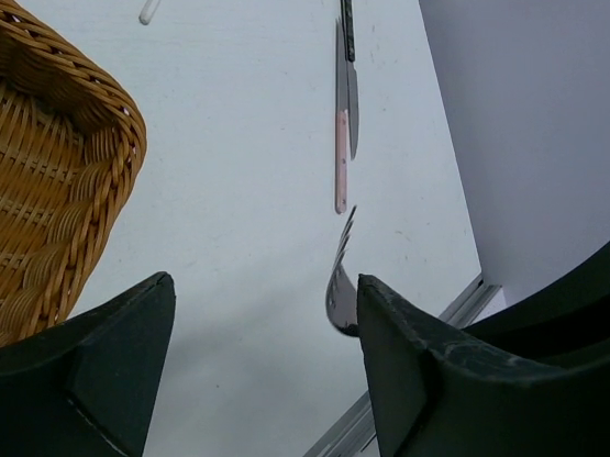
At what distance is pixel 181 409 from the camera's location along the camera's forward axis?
31.1cm

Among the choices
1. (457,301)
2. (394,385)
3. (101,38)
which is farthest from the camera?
(457,301)

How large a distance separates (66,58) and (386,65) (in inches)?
18.01

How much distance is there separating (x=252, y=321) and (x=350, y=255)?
156 mm

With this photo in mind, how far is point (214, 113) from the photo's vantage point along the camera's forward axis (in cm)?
36.5

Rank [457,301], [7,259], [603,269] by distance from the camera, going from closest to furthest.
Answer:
1. [603,269]
2. [7,259]
3. [457,301]

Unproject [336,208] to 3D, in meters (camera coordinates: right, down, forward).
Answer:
(0.034, -0.022, 0.472)

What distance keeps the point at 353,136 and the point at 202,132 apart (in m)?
0.213

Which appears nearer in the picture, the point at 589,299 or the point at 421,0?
the point at 589,299

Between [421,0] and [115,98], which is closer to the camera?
[115,98]

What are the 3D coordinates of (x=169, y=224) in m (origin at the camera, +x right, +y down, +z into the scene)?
(-0.102, -0.003, 0.322)

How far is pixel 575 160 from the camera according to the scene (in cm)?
67.4

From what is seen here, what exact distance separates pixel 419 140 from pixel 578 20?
10.74 inches

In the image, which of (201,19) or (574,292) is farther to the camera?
(201,19)

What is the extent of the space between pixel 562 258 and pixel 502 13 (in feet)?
1.309

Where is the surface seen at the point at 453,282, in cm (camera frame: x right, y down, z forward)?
(22.6, 8.3, 67.0)

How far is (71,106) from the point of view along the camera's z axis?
24.6cm

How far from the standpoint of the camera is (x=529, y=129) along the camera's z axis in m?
0.699

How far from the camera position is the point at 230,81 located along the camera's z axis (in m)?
0.381

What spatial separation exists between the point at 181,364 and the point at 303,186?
210mm

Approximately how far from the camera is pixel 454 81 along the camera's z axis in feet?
2.440

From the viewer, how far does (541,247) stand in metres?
0.739

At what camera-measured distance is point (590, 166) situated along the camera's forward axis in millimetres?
665
